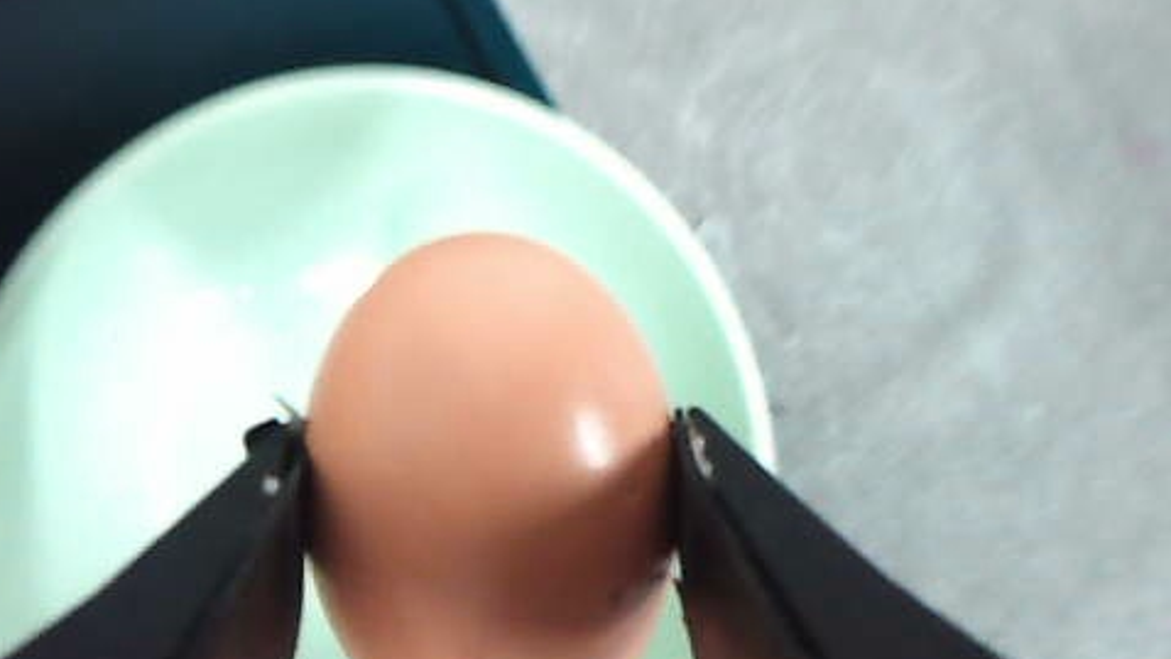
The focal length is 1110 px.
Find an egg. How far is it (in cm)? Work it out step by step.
Location: (488, 425)
Edges: (314, 496), (669, 482)
Size in pixels = √((669 − 314)² + (496 − 482)²) = 355 px
Real size ≈ 3.7 cm
Depth = focal length × real size / size in pixels = 1110 × 3.7 / 355 = 11.6 cm
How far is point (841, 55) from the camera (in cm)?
31.1
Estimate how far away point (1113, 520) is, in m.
0.305
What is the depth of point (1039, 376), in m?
0.308
